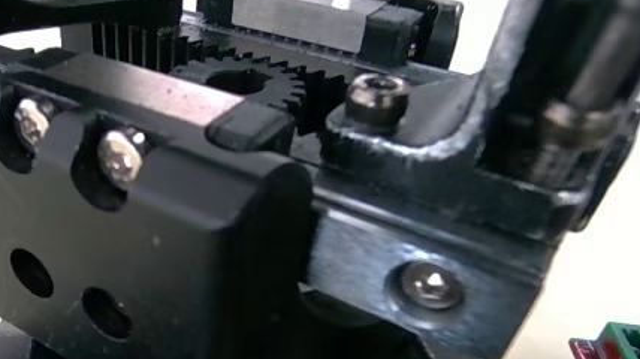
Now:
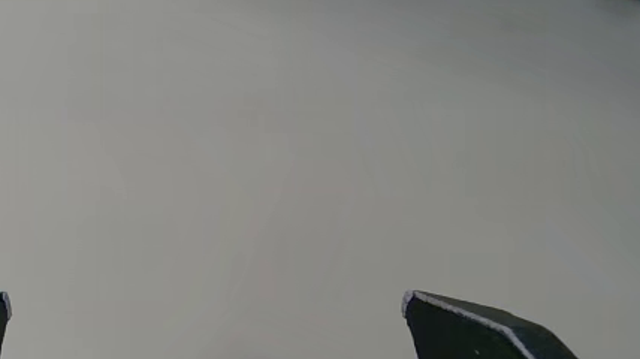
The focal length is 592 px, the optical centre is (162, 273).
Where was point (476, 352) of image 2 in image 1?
on the gripper
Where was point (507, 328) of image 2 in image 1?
on the gripper
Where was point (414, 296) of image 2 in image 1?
out of view
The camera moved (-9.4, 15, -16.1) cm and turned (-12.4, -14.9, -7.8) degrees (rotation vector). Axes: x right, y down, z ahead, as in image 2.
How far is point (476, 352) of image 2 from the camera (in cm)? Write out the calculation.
Match in image 1: it moves with the camera, so can't triangulate
Depth by eye: about 8.0 cm
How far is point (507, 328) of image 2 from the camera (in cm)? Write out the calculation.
Match in image 1: it moves with the camera, so can't triangulate
Depth by eye: about 7.4 cm
